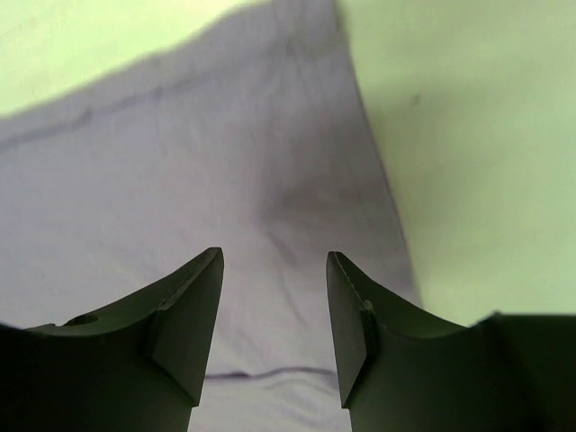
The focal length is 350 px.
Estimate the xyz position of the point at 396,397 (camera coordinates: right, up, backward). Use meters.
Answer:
(0.021, -0.034, -0.067)

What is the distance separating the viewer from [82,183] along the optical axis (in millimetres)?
207

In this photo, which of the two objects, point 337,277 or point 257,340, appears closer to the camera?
point 337,277

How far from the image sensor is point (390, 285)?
0.698 feet

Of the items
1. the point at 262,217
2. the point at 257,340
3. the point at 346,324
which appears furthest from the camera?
the point at 257,340

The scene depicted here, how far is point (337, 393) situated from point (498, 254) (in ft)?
0.60

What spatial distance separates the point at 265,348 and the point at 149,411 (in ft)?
0.67

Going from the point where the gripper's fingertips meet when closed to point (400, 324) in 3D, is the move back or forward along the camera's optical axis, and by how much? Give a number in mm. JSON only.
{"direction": "back", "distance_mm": 74}

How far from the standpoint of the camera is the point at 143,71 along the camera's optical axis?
161 mm

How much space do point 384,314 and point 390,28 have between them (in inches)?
4.35

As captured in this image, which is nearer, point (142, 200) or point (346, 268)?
point (346, 268)

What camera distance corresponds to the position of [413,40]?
13.6 centimetres

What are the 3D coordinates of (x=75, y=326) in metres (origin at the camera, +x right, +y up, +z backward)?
(-0.044, -0.022, -0.072)

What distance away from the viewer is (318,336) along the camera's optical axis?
0.835ft

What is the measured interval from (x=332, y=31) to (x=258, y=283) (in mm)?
154

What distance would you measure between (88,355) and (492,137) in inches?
6.48

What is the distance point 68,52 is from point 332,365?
0.854 feet

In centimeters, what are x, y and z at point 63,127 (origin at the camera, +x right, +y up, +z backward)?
(-12.0, 5.0, -18.6)

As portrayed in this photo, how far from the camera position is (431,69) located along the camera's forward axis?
14.0 centimetres

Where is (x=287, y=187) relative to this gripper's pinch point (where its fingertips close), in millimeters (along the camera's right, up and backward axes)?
(6, 34, -35)

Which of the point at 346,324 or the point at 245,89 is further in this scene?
the point at 245,89

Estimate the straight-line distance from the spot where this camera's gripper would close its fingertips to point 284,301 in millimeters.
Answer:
96

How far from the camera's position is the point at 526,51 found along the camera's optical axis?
0.430 feet

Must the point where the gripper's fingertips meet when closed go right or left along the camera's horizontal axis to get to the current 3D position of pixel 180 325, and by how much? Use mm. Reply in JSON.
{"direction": "left", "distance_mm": 25}

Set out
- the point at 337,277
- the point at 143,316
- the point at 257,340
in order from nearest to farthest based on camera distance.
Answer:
1. the point at 143,316
2. the point at 337,277
3. the point at 257,340

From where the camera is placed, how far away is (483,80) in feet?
0.46

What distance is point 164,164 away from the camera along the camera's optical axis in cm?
18.9
